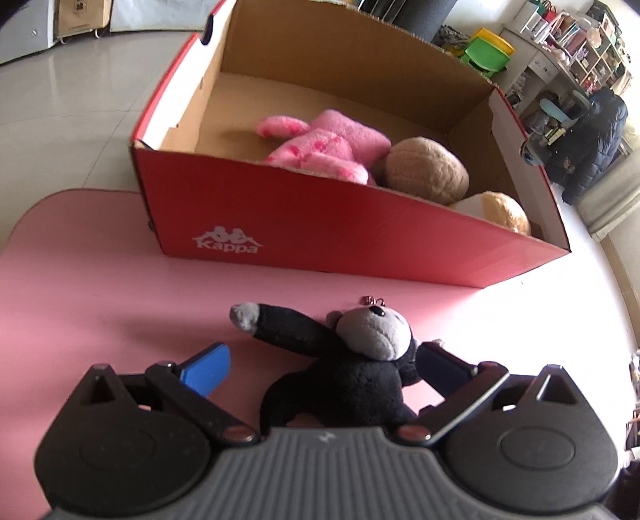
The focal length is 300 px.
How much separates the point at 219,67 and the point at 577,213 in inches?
99.33

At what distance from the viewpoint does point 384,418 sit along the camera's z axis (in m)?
0.149

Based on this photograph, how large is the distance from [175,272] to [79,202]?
12.3 cm

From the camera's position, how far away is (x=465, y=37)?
1140 millimetres

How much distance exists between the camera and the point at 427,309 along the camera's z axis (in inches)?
10.10

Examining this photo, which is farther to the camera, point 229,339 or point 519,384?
point 229,339

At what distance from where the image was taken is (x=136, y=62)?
0.702m

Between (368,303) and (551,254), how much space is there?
167 millimetres

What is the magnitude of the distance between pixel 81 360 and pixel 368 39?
37.4 centimetres

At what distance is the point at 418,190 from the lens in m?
0.235

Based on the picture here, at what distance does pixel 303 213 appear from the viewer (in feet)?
0.485

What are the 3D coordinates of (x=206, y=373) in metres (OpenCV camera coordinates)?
(-0.050, 0.041, 0.114)

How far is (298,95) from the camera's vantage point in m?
0.290

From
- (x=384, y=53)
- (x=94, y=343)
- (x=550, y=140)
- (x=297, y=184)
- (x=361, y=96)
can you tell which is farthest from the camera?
(x=550, y=140)

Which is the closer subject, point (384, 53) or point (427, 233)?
point (427, 233)

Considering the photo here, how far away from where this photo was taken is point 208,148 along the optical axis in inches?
9.03

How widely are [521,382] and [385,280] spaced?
7.08 inches

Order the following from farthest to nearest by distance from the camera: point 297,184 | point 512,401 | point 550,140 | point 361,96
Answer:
point 550,140
point 361,96
point 297,184
point 512,401

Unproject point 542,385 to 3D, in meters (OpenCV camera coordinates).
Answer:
(0.068, 0.034, 0.071)

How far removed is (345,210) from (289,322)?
0.065 metres

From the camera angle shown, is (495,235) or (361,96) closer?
(495,235)

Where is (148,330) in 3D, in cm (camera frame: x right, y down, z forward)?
(-11.6, 3.5, 16.8)

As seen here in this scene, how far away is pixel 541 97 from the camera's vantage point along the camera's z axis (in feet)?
4.364
